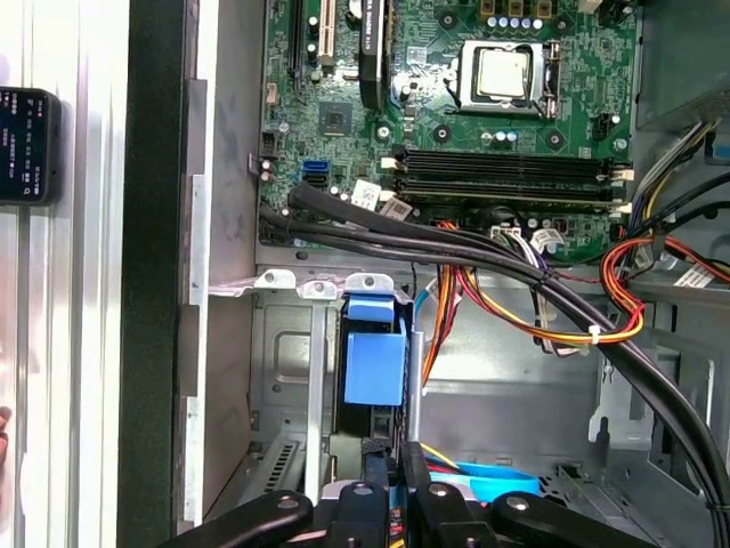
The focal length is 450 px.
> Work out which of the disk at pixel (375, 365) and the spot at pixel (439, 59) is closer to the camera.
the disk at pixel (375, 365)
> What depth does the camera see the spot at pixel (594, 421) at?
10.3 inches
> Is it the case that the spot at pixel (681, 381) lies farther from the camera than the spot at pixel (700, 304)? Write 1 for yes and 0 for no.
1
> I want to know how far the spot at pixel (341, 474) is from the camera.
6.7 inches
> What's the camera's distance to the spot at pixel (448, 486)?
4.5 inches
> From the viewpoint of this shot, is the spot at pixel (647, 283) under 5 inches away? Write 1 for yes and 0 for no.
0
